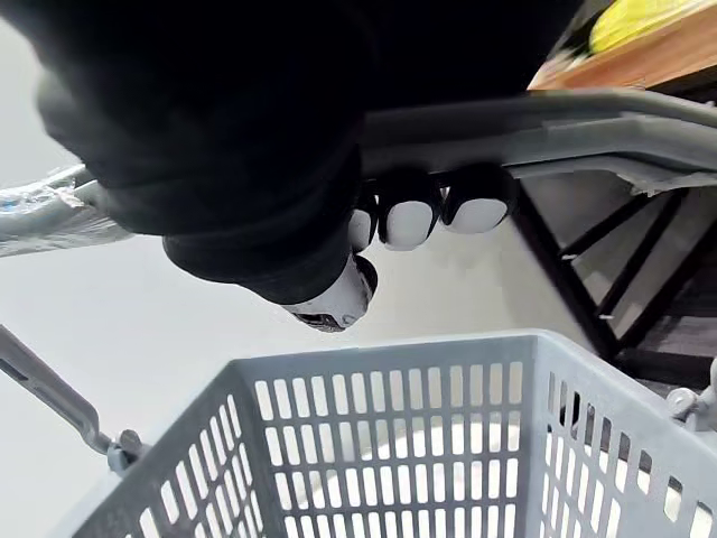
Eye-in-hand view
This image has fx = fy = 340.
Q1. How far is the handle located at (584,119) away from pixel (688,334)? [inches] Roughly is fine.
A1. About 39 inches

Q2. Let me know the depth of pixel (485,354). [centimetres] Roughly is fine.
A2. About 24 centimetres

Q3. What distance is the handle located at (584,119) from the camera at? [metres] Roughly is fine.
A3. About 0.11 metres

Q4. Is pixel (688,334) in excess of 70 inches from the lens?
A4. No

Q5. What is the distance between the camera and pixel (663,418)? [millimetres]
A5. About 128 millimetres

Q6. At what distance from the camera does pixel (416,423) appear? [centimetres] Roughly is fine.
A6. About 26 centimetres

